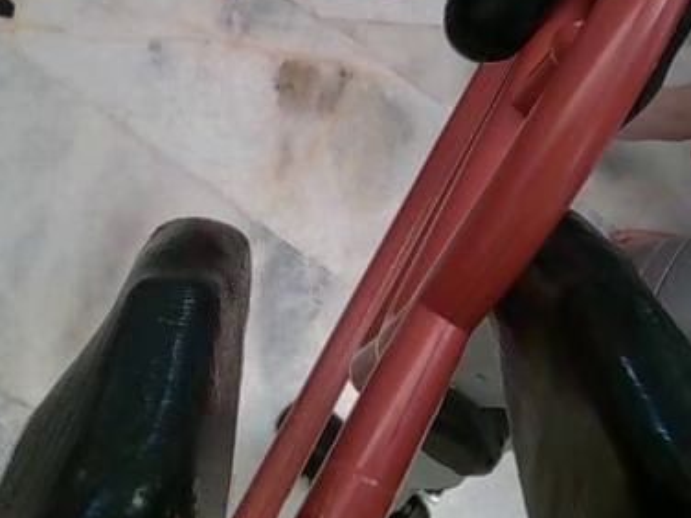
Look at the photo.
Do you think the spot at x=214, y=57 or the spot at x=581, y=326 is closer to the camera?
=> spot at x=581, y=326
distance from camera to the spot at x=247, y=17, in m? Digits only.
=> 0.995
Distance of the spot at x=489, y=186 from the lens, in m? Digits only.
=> 0.080
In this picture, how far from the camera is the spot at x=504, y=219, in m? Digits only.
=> 0.078
